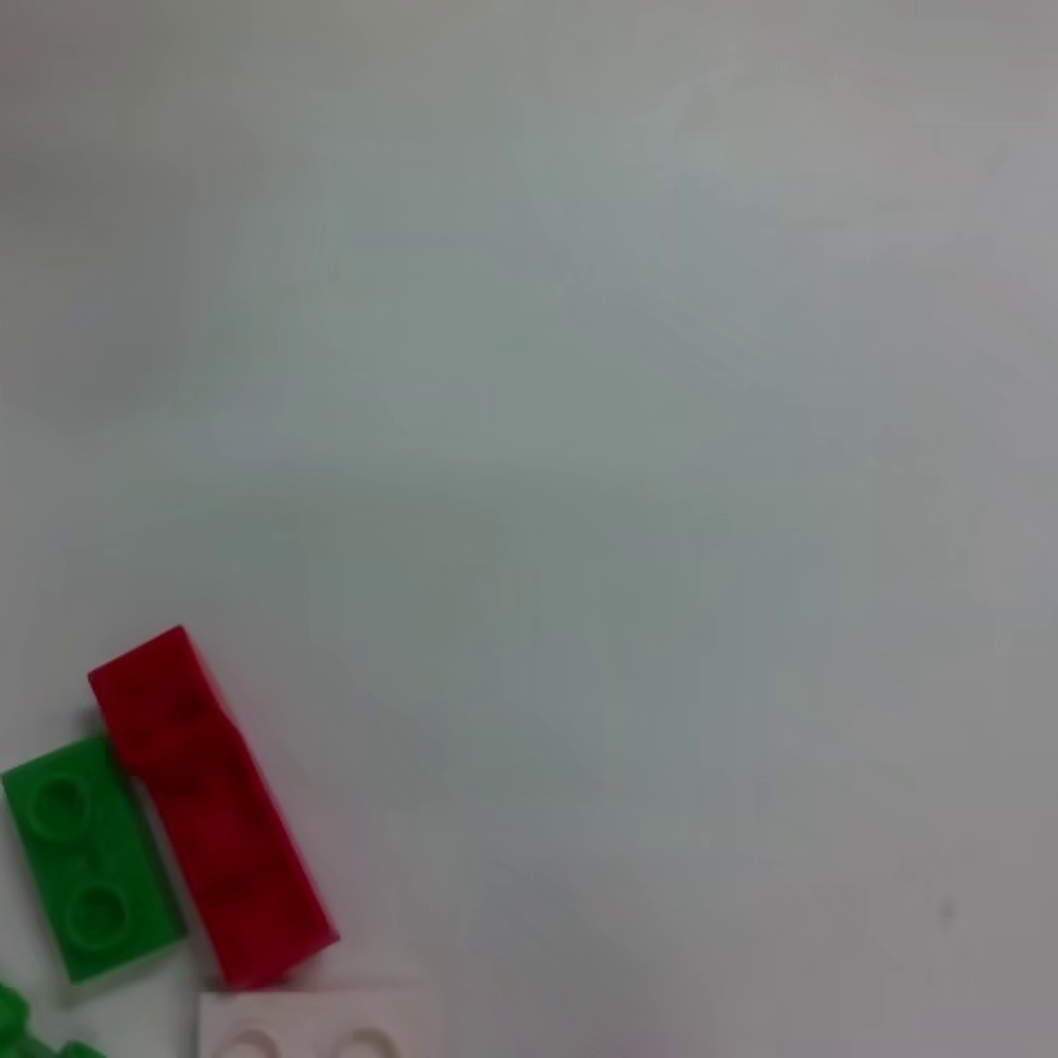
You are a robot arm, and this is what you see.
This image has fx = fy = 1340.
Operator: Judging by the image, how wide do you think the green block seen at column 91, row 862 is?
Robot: 1.7 cm
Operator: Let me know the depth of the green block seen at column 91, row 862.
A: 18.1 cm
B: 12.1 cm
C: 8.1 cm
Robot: A: 18.1 cm
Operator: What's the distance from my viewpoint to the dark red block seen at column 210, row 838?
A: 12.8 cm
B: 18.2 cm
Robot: B: 18.2 cm
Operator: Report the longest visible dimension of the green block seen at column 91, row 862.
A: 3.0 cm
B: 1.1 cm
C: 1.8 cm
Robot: A: 3.0 cm
